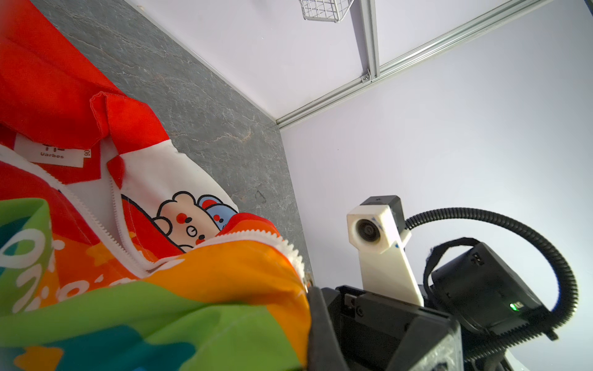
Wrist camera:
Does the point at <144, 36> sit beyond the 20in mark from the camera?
No.
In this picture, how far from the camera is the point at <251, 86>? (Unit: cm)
63.8cm.
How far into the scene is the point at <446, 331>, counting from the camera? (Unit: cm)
10.5cm.
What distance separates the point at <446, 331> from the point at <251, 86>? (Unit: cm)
67.3cm.
